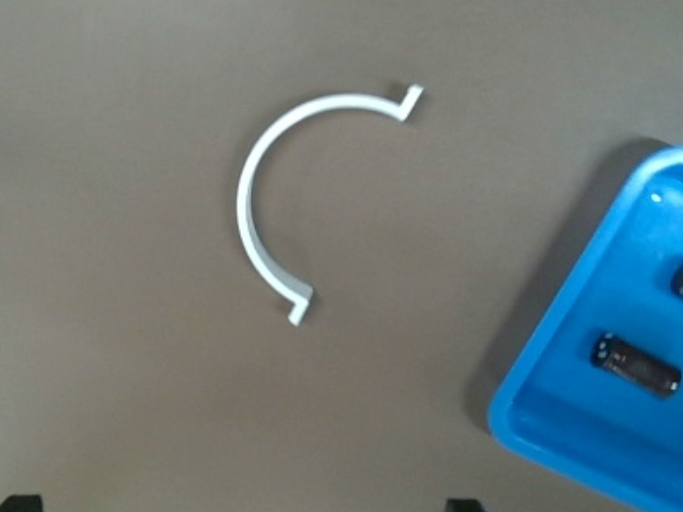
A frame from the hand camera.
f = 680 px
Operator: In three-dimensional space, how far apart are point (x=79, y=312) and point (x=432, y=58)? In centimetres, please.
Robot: 35.0cm.
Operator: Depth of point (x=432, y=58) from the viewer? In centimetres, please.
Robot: 50.7cm.
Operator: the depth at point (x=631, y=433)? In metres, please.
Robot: 0.579m.
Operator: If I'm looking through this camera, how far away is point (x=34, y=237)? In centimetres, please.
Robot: 54.4cm.
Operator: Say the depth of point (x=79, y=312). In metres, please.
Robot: 0.560m.
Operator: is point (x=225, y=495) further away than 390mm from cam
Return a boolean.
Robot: True
